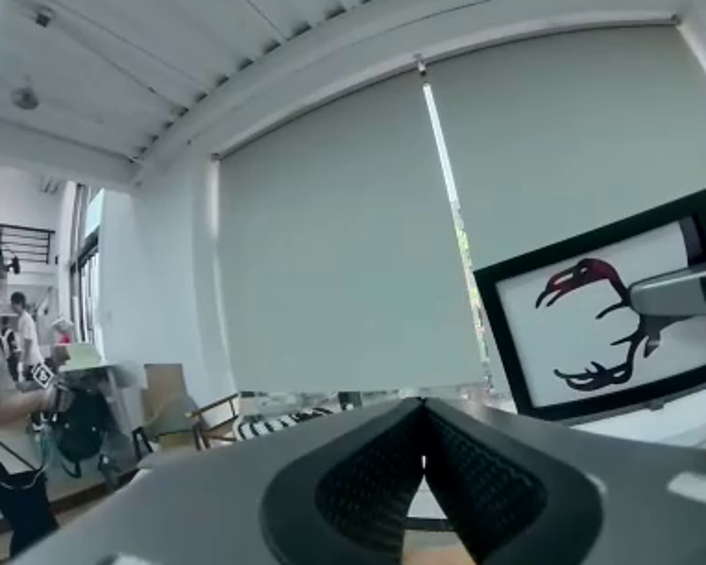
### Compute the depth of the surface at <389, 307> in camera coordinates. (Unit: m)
1.454 meters

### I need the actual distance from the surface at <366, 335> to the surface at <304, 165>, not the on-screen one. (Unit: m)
1.131 meters

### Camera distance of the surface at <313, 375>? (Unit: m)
1.697 meters

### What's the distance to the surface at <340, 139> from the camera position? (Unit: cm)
161.6 centimeters

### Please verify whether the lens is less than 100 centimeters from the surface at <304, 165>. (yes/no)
no

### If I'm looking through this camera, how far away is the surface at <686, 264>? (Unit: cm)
10.5 centimeters

